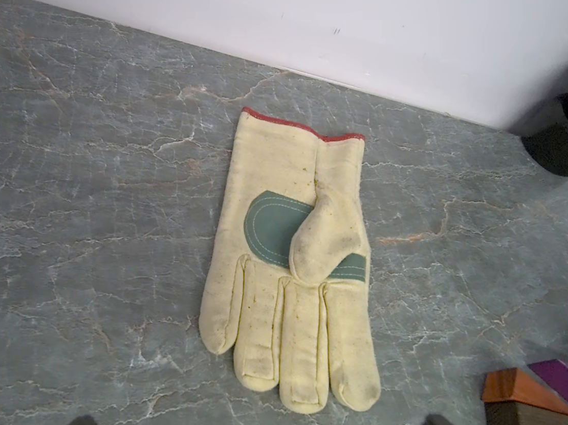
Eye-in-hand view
**Roughly how long would you say the glove is?**
24.6 cm, roughly.

**How far back from the lens is the glove?**
It's about 26.5 cm away.

**The glove: how wide?**
Best guess: 13.7 cm.

